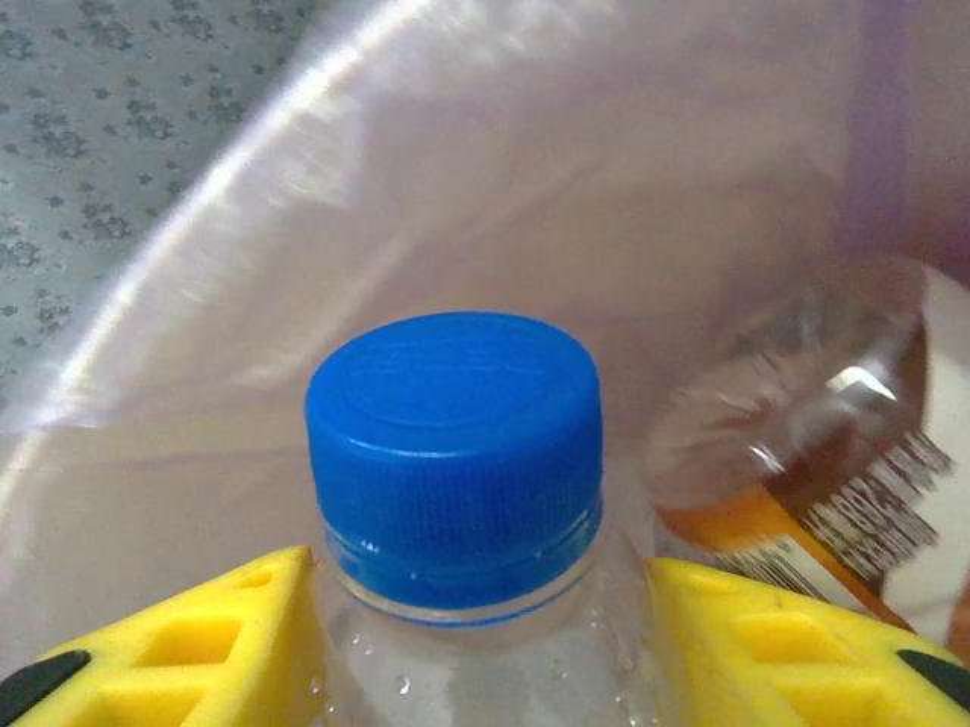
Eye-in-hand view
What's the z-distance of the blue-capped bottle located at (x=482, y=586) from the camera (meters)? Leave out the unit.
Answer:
0.064
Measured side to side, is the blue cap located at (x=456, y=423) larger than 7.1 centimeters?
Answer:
no
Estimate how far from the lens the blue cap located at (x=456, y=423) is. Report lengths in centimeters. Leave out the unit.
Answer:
6.4
